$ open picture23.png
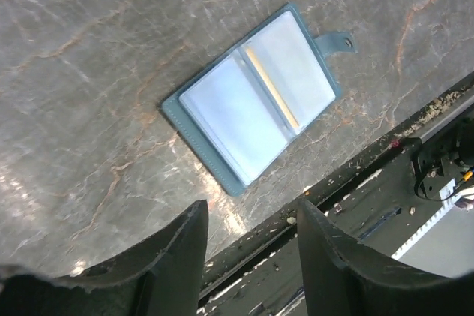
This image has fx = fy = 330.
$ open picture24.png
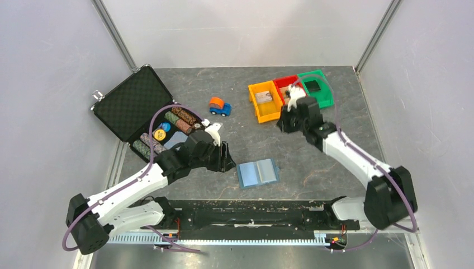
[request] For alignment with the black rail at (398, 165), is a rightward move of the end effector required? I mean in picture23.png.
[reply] Yes
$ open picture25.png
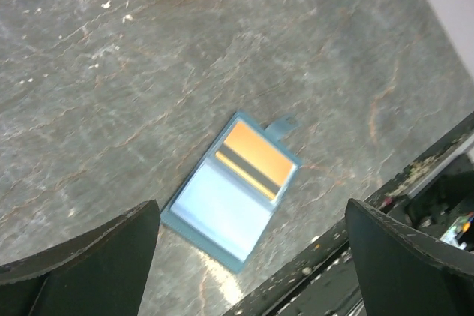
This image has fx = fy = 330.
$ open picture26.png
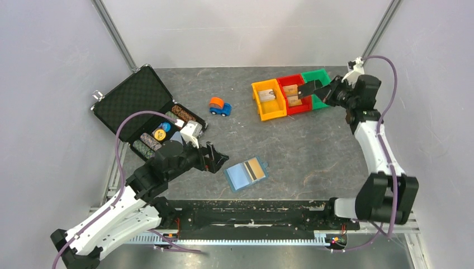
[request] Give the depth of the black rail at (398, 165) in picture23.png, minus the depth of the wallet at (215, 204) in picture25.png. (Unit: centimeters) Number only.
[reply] 6.0
